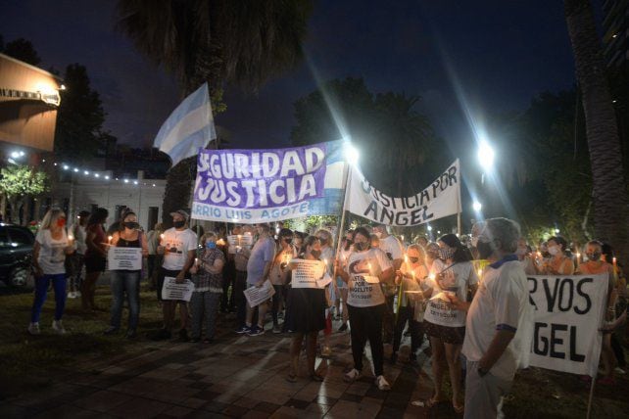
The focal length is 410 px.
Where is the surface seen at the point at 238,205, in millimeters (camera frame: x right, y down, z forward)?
(-1320, -77, 7125)

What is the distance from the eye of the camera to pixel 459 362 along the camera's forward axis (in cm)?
488

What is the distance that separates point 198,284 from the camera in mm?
7383

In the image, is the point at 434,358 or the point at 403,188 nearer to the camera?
the point at 434,358

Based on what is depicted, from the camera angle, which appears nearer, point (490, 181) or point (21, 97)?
point (21, 97)

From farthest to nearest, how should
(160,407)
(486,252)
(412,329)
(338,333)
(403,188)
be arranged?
(403,188) > (338,333) > (412,329) > (160,407) > (486,252)

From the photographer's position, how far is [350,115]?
43.1 meters

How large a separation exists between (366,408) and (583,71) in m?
9.85

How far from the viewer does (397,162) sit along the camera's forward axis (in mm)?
41938

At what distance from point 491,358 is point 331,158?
453 centimetres

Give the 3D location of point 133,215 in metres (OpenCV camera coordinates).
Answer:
(-3.43, 0.12, 7.79)

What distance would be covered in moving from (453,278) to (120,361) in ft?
15.9

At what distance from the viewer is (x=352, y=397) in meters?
5.15

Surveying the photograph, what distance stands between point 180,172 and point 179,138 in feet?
14.9

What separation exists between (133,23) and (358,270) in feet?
40.5

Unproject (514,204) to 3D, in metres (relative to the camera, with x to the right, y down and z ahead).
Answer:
(23.93, -0.64, 48.97)

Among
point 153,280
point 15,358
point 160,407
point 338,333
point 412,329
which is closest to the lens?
point 160,407

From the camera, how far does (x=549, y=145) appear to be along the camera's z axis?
118 ft

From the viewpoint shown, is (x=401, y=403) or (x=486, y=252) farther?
(x=401, y=403)

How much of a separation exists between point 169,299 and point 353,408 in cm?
398

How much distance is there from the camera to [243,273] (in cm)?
927

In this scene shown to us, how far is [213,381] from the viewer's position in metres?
5.39

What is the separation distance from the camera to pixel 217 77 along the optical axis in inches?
497
